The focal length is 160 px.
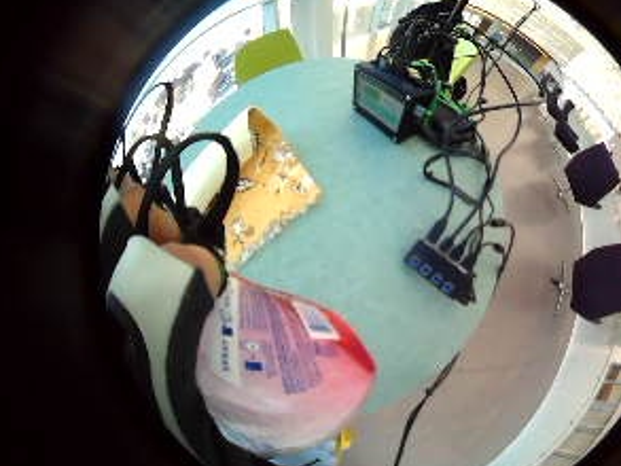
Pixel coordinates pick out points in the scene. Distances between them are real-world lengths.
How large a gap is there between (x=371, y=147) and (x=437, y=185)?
131 mm

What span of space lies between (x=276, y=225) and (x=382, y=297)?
0.613 feet

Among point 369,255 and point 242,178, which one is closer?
point 369,255

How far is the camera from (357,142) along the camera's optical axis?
0.252 m

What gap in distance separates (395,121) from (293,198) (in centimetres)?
20.5

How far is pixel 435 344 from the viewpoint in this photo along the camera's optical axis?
0.153 meters

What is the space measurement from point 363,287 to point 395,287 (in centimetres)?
4.4

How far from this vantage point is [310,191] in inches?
9.75

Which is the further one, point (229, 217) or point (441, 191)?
point (229, 217)

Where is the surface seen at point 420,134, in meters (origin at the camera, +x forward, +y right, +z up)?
(0.219, 0.193, 0.190)

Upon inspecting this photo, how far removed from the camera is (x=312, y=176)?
0.261 metres

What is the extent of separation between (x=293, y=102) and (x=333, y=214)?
32.6cm

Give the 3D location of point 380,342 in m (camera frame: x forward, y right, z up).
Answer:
(0.181, 0.088, -0.155)

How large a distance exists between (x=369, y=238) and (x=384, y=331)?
136 mm

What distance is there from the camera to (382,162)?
0.762 feet

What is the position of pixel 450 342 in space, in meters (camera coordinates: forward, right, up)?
(0.145, 0.194, -0.171)

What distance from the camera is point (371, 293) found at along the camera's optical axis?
0.651ft

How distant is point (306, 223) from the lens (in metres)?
0.244

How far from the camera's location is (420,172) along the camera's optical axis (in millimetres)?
208

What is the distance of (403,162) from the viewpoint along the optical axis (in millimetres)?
221

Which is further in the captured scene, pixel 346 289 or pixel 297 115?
pixel 297 115
